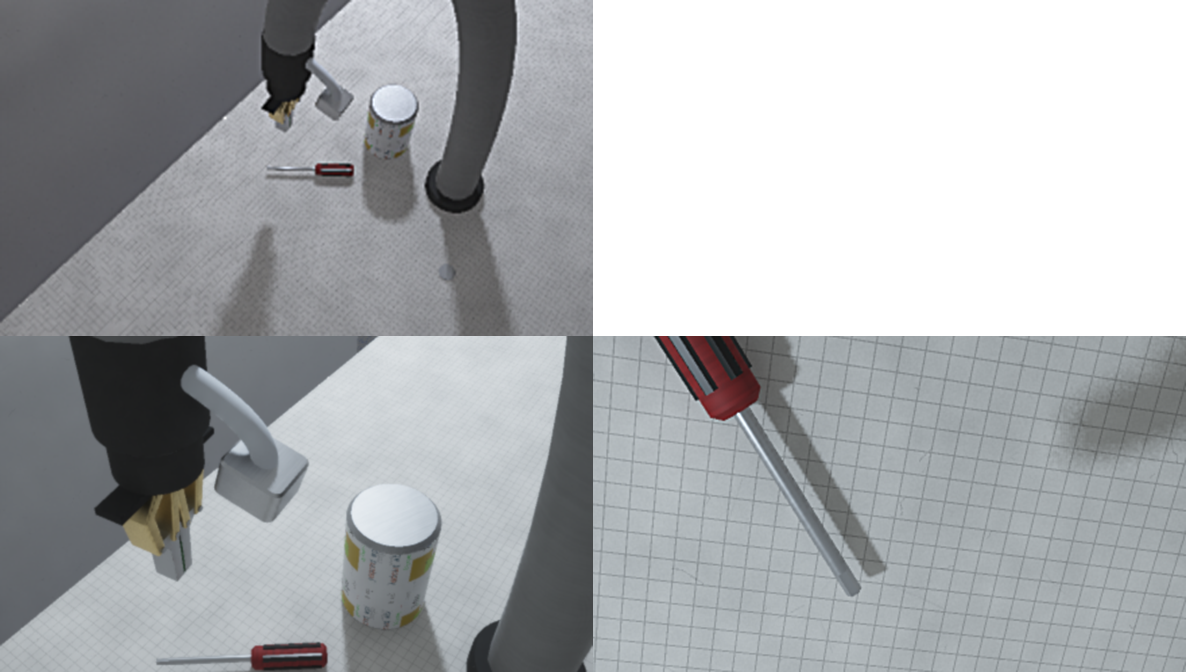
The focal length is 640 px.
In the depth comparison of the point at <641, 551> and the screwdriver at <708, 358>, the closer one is the screwdriver at <708, 358>.
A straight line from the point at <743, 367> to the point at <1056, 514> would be 0.13 m long.
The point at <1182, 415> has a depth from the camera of 0.25 m.
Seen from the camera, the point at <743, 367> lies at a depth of 0.20 m.
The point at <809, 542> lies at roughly 0.24 m from the camera.
